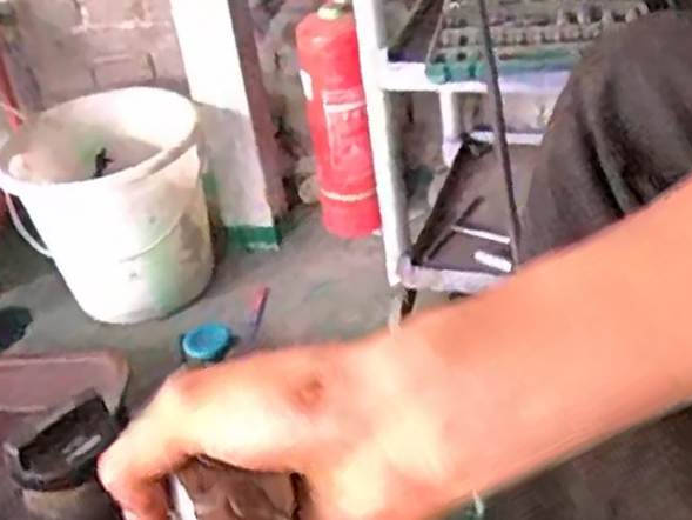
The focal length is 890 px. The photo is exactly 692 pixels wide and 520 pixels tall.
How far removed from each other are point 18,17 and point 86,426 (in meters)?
1.74

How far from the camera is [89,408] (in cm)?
44.8

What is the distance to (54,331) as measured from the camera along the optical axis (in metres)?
1.68

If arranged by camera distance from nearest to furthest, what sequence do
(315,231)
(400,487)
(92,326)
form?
(400,487), (92,326), (315,231)

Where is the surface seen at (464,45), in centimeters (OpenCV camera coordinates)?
(16.0, -28.9, 120.2)

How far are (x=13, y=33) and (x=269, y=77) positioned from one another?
0.57 metres

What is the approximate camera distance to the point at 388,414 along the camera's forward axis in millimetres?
268

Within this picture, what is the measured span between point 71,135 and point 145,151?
14.5cm

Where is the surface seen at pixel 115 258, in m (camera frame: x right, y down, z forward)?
(-0.390, -0.003, 1.518)

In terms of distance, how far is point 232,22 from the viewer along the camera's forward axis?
180.7 cm

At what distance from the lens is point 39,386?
143.3 cm

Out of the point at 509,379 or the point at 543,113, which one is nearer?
the point at 509,379

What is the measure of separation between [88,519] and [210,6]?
61.98 inches

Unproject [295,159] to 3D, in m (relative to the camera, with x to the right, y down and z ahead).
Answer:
(-0.112, -0.223, 1.983)

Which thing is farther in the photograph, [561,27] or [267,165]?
[267,165]

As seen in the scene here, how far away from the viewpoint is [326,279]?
169.8 cm

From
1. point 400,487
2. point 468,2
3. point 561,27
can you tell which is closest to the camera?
point 400,487

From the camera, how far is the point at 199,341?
81.1cm

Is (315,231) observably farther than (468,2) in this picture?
Yes

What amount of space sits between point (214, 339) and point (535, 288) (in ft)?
1.83

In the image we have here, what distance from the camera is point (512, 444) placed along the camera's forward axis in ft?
0.91

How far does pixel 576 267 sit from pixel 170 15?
5.945 feet

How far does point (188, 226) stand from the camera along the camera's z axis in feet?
5.24
